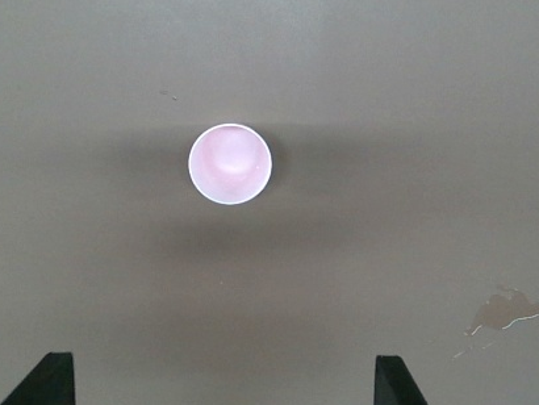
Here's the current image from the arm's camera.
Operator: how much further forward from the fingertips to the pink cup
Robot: It's 38.7 cm.
